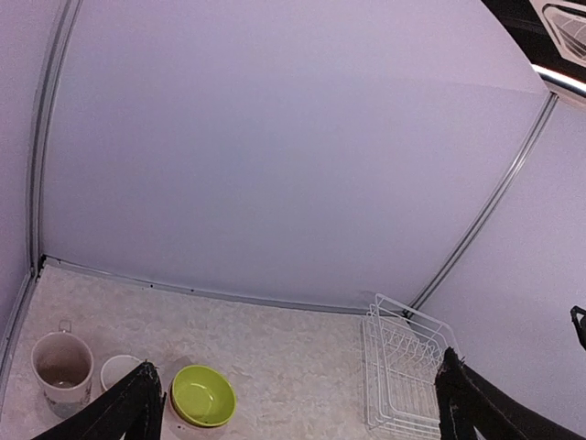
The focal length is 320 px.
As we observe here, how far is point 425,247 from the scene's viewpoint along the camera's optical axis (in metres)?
0.962

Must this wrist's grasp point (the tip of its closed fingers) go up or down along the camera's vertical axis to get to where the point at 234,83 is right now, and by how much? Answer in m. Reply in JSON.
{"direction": "up", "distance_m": 0.293}

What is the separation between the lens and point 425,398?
76.1 cm

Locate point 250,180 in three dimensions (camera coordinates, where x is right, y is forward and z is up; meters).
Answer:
(-0.089, 0.657, 0.083)

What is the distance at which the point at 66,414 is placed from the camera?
338mm

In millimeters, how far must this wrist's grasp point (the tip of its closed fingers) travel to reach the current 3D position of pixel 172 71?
540

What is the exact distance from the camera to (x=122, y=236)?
636 millimetres

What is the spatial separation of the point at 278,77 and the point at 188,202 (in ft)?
1.004

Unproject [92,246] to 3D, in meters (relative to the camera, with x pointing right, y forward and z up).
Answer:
(-0.450, 0.624, -0.057)

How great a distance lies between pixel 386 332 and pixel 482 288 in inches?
13.76

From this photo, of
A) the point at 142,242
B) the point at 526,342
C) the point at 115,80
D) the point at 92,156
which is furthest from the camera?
the point at 526,342

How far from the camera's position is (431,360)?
93.0cm

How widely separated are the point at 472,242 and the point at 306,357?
0.686m

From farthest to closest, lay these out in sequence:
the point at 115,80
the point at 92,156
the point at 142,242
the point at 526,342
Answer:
the point at 526,342, the point at 142,242, the point at 92,156, the point at 115,80

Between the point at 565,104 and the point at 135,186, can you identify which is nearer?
the point at 135,186

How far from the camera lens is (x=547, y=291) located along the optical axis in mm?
712

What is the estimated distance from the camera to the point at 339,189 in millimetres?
737

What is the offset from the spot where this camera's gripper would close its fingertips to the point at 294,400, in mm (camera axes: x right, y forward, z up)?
(0, 514, -325)

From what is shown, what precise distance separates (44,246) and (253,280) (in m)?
0.530

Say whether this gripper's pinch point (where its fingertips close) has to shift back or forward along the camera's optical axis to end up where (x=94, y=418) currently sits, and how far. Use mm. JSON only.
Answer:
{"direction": "back", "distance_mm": 35}

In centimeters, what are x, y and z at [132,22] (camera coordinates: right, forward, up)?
(-26.5, 41.6, 32.4)

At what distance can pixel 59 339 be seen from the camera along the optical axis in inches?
13.79

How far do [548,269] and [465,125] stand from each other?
483 millimetres

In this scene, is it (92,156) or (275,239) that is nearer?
(92,156)

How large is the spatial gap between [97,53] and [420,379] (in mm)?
1102

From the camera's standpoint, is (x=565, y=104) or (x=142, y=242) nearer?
(x=142, y=242)

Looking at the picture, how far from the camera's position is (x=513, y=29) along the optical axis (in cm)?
238.7
